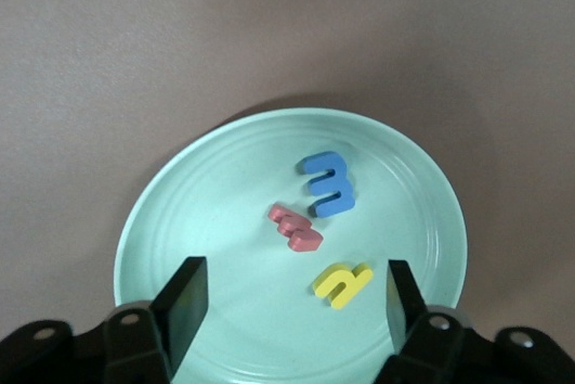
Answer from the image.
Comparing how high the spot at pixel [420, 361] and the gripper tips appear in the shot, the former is lower.
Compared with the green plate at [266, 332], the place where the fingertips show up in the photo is higher.
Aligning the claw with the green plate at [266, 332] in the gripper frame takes 0.026 metres left and 0.076 metres down.
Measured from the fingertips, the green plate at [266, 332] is 0.126 metres away.
